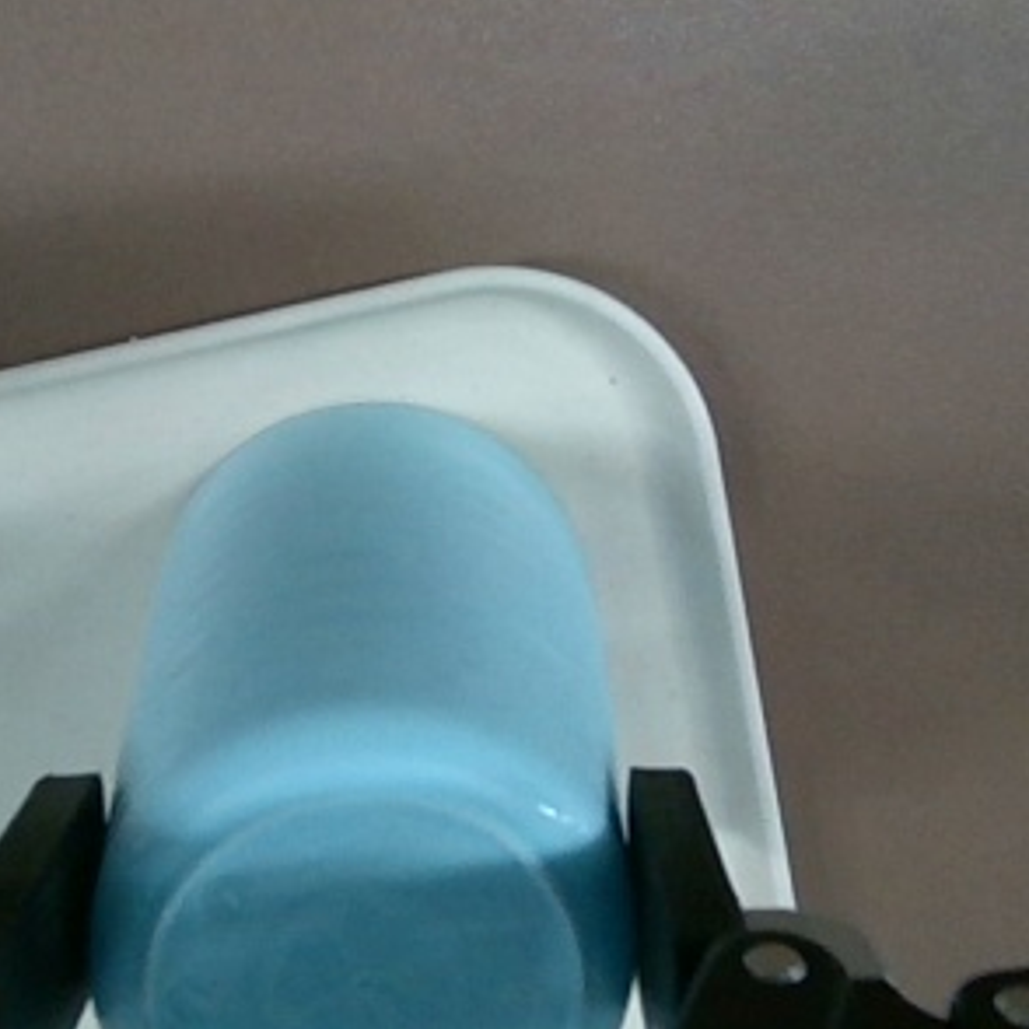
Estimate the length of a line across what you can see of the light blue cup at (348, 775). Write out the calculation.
Actual span ≈ 5.1 cm
Opposite edges: (120, 775), (610, 775)
Span in pixels = 610 - 120 = 490 px
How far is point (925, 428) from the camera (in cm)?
22.0
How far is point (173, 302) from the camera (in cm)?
20.7
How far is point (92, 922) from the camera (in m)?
0.136
